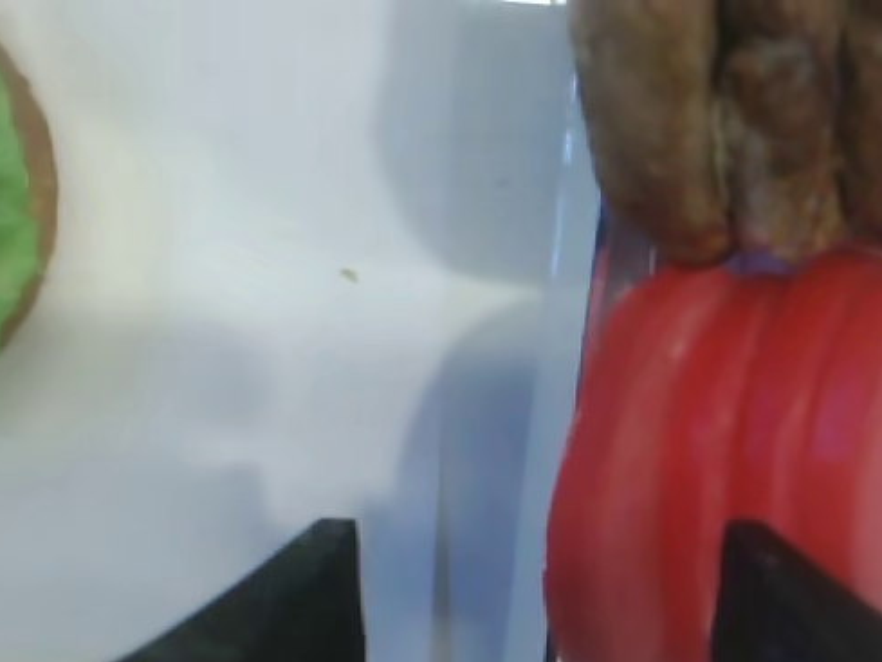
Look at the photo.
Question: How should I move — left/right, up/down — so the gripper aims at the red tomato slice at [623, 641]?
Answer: 1.3 centimetres right, 1.6 centimetres down.

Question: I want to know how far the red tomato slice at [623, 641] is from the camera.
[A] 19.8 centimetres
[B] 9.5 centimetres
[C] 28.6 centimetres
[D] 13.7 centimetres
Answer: D

